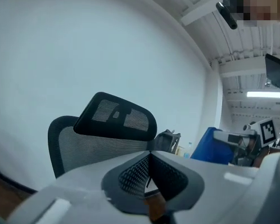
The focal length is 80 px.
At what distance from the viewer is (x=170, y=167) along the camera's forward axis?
70mm

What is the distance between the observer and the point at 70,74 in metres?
0.475

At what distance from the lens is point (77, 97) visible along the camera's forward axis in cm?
51.2

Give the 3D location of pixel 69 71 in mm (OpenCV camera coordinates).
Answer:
(-502, -273, 468)

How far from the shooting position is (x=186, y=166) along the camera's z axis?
0.063 m

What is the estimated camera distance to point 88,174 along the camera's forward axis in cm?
5.4

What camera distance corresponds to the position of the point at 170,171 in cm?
6.9

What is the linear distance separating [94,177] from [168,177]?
0.218 ft

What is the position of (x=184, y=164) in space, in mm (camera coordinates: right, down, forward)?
(41, 51, 68)

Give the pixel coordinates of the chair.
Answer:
(100, 139)

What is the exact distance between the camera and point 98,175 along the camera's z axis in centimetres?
5.4

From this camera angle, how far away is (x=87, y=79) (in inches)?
21.04
